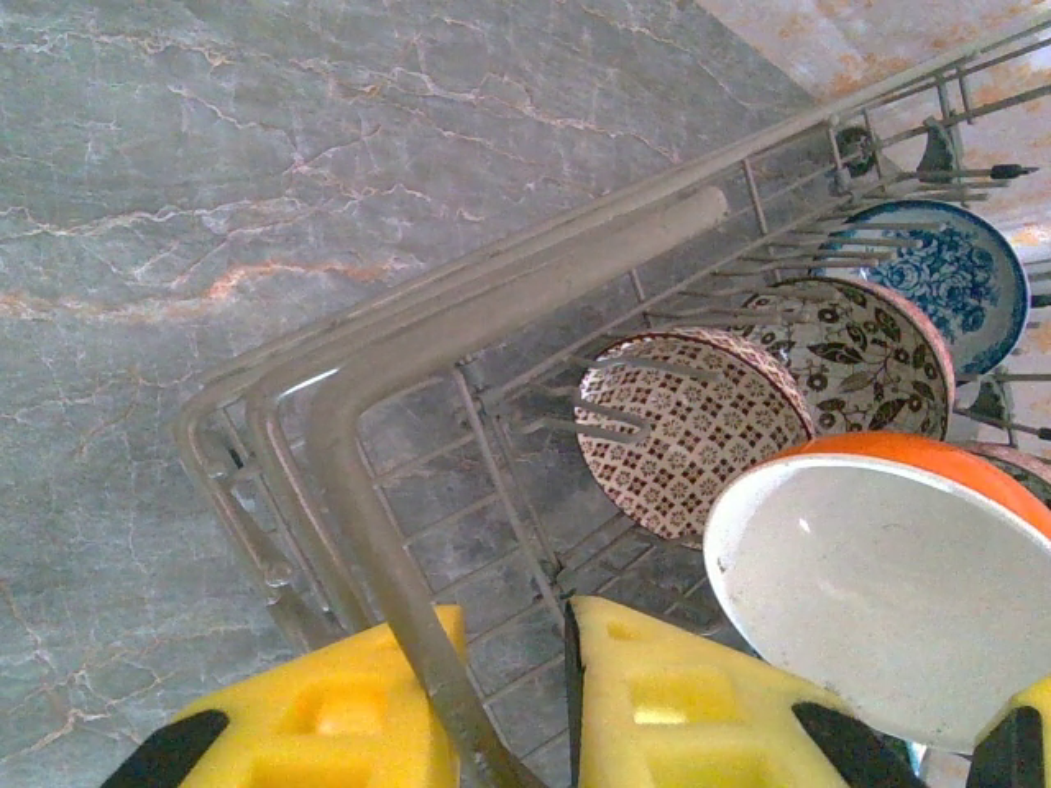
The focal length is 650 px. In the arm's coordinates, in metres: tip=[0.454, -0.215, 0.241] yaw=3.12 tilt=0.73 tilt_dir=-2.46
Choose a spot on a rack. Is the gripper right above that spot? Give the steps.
Rack: at (388, 467)
Going straight down, the gripper lands at: (244, 476)
Gap right in the picture: about 0.065 m
Gap up in the picture: about -0.001 m
Picture right, in the arm's axes = (cos(yaw), sin(yaw)) = (cos(3.12), sin(3.12)) = (-1.000, 0.022)
Picture up, in the arm's axes = (-sin(yaw), cos(yaw)) = (-0.022, -1.000)
Move = gap right * picture right + gap up * picture up = 0.065 * (-1.000, 0.022) + (-0.001) * (-0.022, -1.000) = (-0.065, 0.002) m
Target = tip + move = (0.454, -0.215) + (-0.065, 0.002) = (0.389, -0.213) m
Distance to move = sqrt((-0.065)^2 + 0.002^2) = 0.065 m
Lined up (within 0.02 m)? 0.065 >= 0.02, so no
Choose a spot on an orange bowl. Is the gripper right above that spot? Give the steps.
Orange bowl: at (940, 458)
Going straight down, the gripper lands at: (244, 476)
Gap right in the picture: about 0.145 m
Gap up in the picture: about 0.014 m
Picture right, in the arm's axes = (cos(yaw), sin(yaw)) = (cos(3.12), sin(3.12)) = (-1.000, 0.022)
Picture up, in the arm's axes = (-sin(yaw), cos(yaw)) = (-0.022, -1.000)
Move = gap right * picture right + gap up * picture up = 0.145 * (-1.000, 0.022) + 0.014 * (-0.022, -1.000) = (-0.145, -0.011) m
Target = tip + move = (0.454, -0.215) + (-0.145, -0.011) = (0.309, -0.226) m
Distance to move = sqrt((-0.145)^2 + (-0.011)^2) = 0.145 m
Lined up (within 0.02 m)? 0.145 >= 0.02, so no
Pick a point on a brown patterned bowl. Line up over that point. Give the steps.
Brown patterned bowl: at (720, 422)
Going straight down, the gripper lands at: (244, 476)
Gap right in the picture: about 0.187 m
Gap up in the picture: about 0.019 m
Picture right, in the arm's axes = (cos(yaw), sin(yaw)) = (cos(3.12), sin(3.12)) = (-1.000, 0.022)
Picture up, in the arm's axes = (-sin(yaw), cos(yaw)) = (-0.022, -1.000)
Move = gap right * picture right + gap up * picture up = 0.187 * (-1.000, 0.022) + 0.019 * (-0.022, -1.000) = (-0.187, -0.015) m
Target = tip + move = (0.454, -0.215) + (-0.187, -0.015) = (0.267, -0.230) m
Distance to move = sqrt((-0.187)^2 + (-0.015)^2) = 0.188 m
Lined up before the move (within 0.02 m)? 0.188 >= 0.02, so no
